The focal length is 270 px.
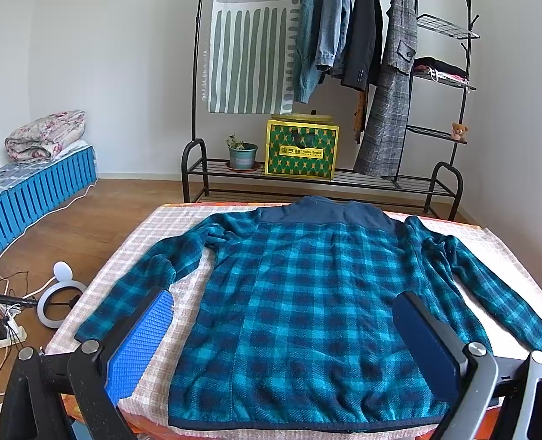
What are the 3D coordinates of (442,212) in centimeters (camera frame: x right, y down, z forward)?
(113.7, -5.1, 149.6)

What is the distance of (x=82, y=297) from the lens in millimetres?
478

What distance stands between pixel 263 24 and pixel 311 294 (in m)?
1.18

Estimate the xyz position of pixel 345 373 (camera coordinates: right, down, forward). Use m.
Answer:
(0.106, 0.222, 0.326)

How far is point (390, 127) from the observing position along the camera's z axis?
104.1cm

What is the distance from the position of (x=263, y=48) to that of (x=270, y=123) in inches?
14.95

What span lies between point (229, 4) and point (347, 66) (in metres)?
0.67

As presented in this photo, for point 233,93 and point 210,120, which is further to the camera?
point 210,120

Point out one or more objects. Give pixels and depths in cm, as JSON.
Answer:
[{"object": "plaid jacket", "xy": [305, 306], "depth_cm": 45.4}, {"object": "table", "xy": [500, 248], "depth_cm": 64.7}]

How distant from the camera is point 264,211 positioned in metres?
0.76

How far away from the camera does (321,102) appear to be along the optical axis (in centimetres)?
135.1

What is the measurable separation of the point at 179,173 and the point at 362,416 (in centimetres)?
185.5

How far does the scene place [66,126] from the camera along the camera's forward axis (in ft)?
4.70

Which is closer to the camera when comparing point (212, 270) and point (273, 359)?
point (273, 359)

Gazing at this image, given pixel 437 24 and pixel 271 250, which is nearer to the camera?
pixel 271 250

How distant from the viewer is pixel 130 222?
4.388 ft

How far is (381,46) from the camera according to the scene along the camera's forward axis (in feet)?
2.80

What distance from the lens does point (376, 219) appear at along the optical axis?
72.9 centimetres
